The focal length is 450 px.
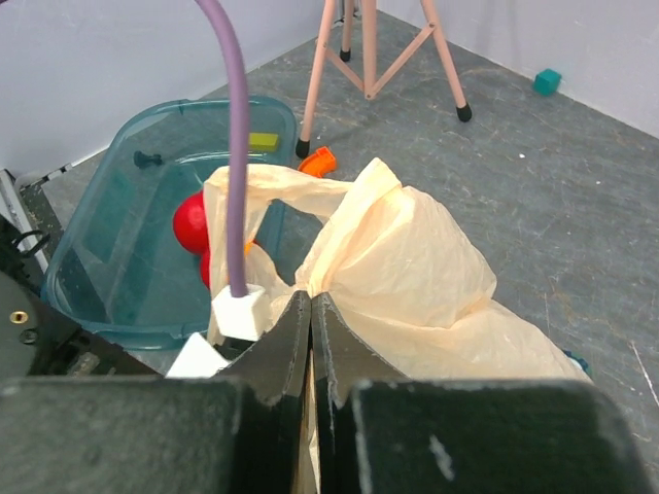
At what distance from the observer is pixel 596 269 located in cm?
49.5

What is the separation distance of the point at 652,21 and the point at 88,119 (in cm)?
82.9

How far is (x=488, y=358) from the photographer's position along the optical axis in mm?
170

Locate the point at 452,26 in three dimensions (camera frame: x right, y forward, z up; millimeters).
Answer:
(211, 770, 381)

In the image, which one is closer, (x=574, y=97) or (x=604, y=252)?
(x=604, y=252)

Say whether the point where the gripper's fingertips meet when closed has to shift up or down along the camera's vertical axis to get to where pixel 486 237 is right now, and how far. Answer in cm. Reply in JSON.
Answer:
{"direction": "up", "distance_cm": 2.9}

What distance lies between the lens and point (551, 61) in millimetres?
666

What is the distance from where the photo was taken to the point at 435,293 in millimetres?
164

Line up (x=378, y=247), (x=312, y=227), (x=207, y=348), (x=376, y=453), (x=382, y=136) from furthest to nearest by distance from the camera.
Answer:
1. (x=382, y=136)
2. (x=312, y=227)
3. (x=207, y=348)
4. (x=378, y=247)
5. (x=376, y=453)

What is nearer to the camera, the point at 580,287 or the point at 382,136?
the point at 580,287

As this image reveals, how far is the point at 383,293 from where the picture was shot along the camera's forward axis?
15.9 centimetres

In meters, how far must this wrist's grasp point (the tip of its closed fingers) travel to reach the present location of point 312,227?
0.424

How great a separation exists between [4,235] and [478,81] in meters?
0.688

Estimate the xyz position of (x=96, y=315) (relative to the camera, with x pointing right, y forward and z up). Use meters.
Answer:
(-0.274, 0.511, -0.080)

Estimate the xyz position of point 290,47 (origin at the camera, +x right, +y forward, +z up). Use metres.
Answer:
(-0.075, 0.847, 0.381)

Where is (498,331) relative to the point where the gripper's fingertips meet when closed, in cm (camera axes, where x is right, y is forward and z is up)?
(7.2, 2.5, -1.5)

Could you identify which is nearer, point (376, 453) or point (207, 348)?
point (376, 453)

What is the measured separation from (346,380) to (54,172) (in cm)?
80.3

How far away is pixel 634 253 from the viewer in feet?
1.648

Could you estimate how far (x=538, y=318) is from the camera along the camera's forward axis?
1.538 feet

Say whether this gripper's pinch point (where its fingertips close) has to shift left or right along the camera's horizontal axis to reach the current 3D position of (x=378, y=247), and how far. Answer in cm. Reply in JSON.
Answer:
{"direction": "right", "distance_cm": 2.2}

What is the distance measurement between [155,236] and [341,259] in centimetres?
50.0

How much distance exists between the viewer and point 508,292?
19.24 inches

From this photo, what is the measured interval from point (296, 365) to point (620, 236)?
0.553 meters

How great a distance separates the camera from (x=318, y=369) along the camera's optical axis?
0.279 ft

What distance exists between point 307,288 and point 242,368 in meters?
0.065

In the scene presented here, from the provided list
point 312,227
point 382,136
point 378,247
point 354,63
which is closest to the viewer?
point 378,247
